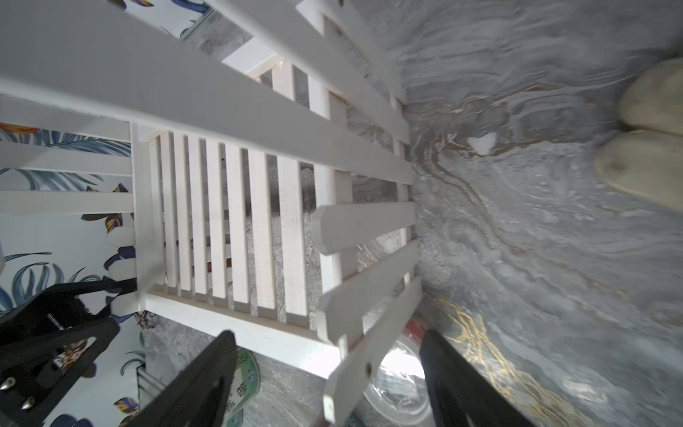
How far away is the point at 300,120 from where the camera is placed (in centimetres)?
10.1

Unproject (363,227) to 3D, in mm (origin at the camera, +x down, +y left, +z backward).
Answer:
(10, -20, -143)

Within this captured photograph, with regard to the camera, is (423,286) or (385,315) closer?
(385,315)

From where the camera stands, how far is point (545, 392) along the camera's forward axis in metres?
0.195

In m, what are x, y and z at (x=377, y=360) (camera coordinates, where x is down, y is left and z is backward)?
(0.082, -0.027, -0.139)

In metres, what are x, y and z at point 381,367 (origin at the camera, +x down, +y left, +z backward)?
(0.127, -0.044, -0.206)

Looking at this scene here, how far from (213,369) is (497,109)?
25.7 centimetres

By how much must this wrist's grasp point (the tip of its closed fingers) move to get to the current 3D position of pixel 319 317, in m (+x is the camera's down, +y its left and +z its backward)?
(-0.005, 0.006, -0.012)

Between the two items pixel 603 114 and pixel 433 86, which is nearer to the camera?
pixel 603 114

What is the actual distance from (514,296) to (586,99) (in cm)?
15.1

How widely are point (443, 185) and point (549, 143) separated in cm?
8.1

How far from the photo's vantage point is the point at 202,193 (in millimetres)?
232

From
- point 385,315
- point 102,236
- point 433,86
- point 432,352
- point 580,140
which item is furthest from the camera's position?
point 102,236

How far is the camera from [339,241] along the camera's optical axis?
11.9cm

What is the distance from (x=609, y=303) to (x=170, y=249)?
39.6 cm

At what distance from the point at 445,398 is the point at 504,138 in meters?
0.202

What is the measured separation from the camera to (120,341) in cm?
65.3

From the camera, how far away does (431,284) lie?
0.241 m

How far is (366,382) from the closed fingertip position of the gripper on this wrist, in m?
0.049

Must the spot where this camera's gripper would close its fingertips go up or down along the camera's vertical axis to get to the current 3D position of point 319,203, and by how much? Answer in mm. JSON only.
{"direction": "up", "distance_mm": 54}

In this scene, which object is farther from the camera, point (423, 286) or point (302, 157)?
point (423, 286)

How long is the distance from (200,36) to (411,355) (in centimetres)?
58.8

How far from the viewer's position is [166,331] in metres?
0.556

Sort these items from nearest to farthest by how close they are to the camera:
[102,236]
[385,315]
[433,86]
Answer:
[385,315]
[433,86]
[102,236]

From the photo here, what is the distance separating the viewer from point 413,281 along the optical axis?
0.226 meters

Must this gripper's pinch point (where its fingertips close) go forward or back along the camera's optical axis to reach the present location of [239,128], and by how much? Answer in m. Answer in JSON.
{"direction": "back", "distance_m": 0.018}

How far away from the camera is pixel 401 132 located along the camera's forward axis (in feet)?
0.736
